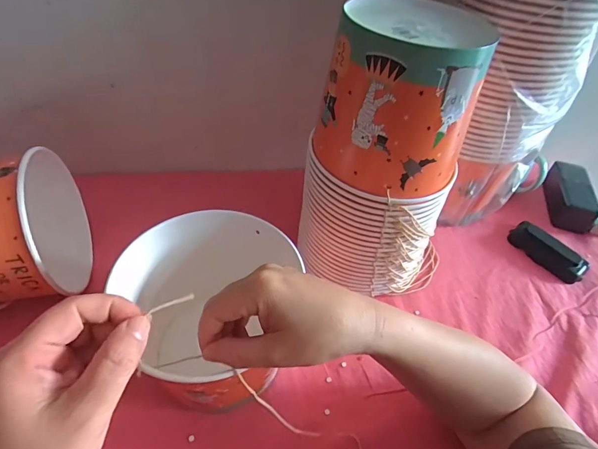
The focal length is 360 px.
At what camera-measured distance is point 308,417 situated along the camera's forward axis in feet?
1.196

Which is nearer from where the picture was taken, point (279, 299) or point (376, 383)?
point (279, 299)

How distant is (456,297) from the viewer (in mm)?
475

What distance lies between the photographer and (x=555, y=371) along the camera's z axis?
41.4 centimetres

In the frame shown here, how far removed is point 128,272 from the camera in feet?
1.071

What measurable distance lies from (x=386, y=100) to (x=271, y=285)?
171mm

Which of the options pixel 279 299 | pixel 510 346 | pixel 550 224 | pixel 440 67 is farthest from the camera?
pixel 550 224

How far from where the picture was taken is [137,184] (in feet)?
1.718

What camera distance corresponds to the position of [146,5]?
19.23 inches

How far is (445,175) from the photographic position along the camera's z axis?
35.0 cm

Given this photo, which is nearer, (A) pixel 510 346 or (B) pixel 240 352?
(B) pixel 240 352

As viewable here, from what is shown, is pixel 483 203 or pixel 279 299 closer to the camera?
pixel 279 299

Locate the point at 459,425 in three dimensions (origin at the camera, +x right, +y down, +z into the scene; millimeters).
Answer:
(145, 181, 323)

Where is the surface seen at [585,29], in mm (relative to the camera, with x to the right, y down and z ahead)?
(282, -192, 343)

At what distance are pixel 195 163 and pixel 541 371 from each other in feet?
1.704

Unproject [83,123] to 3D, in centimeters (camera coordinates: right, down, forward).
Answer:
(-28.9, -13.6, 50.4)

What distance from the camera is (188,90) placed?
0.516 meters

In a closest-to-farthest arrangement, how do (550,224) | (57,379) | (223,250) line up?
(57,379) → (223,250) → (550,224)

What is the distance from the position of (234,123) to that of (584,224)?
1.892ft

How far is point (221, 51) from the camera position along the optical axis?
50.2cm

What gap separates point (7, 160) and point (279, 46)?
33.2cm

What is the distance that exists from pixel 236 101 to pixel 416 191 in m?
0.301

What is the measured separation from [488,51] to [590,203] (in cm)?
40.9
